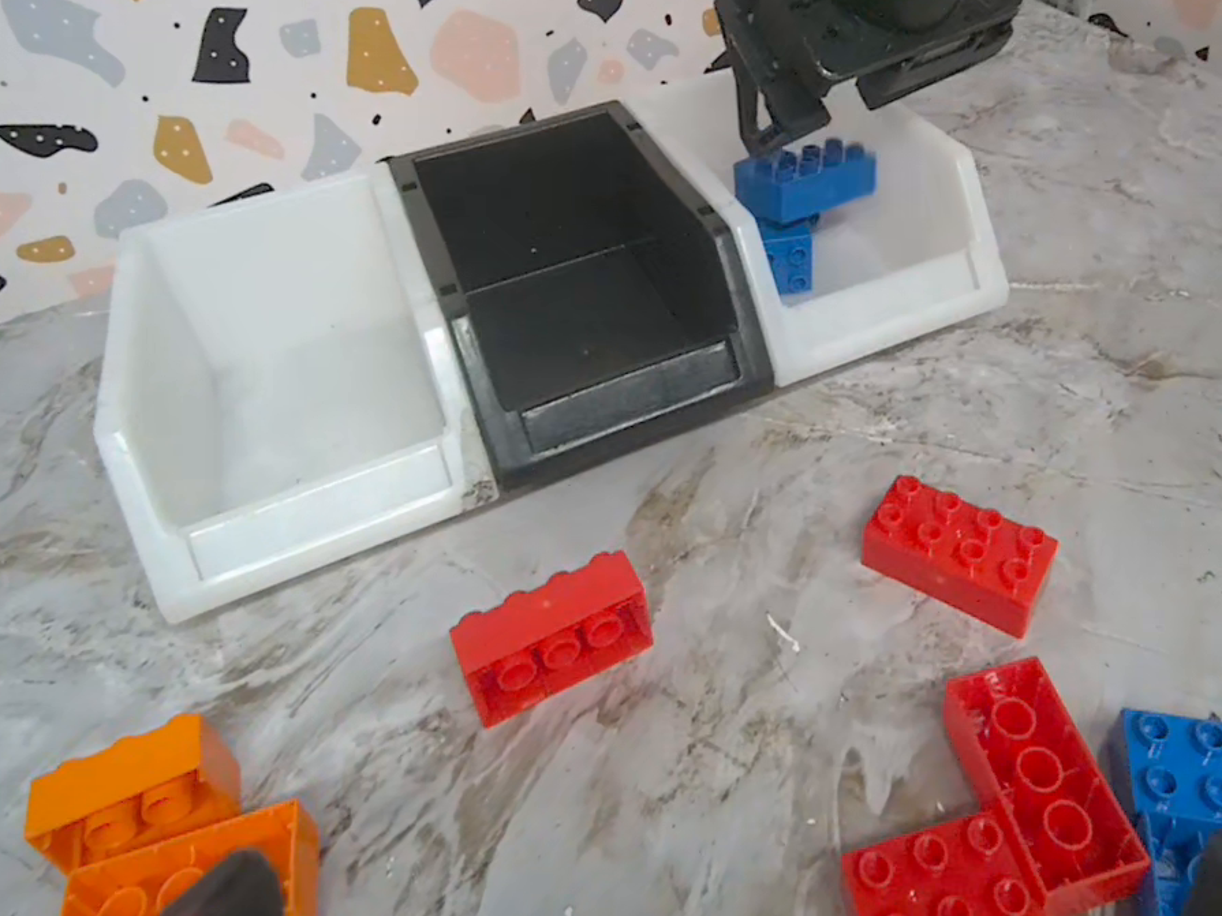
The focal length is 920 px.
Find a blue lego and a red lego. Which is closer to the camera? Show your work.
Blue lego: at (791, 186), depth ≈ 45.2 cm
Red lego: at (563, 630), depth ≈ 31.4 cm
Compare the depths: 31.4 < 45.2
Answer: red lego
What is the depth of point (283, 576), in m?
0.33
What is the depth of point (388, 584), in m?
0.36
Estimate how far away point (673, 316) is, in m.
0.47
